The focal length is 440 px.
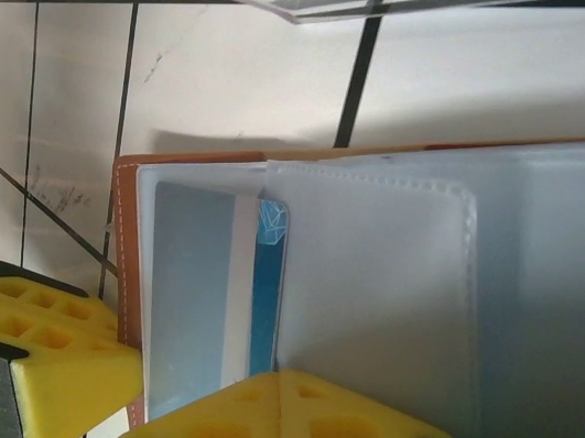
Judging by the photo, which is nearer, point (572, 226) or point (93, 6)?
point (572, 226)

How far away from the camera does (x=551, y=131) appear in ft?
0.231

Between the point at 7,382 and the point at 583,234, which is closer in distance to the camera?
the point at 583,234

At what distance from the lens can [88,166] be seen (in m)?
0.180

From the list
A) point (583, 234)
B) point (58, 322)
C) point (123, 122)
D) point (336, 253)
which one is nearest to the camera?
point (583, 234)

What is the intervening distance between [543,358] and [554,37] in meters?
0.049

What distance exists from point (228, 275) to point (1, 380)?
7.2cm

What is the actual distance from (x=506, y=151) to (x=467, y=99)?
1.6 cm

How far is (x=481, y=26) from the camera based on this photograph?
0.253 ft

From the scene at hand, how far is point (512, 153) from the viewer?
6.5 centimetres

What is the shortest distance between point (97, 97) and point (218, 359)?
4.84 inches

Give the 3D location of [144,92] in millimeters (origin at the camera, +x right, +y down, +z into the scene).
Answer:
(-51, -44, 149)

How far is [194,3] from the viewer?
0.129 m

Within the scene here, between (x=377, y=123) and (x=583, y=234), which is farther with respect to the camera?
(x=377, y=123)

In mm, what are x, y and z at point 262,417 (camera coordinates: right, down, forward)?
(-5, 32, 69)

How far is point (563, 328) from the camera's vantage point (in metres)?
0.061

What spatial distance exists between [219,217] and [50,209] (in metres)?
0.150

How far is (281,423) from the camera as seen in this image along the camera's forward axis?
67 mm

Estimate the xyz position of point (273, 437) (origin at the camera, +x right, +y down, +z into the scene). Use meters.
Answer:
(-0.003, 0.032, 0.063)

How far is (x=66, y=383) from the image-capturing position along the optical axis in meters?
0.121

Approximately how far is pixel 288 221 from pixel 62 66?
165 mm

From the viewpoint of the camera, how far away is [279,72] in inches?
4.25

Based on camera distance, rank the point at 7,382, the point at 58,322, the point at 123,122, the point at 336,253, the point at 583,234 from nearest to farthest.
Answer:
the point at 583,234 → the point at 336,253 → the point at 7,382 → the point at 58,322 → the point at 123,122
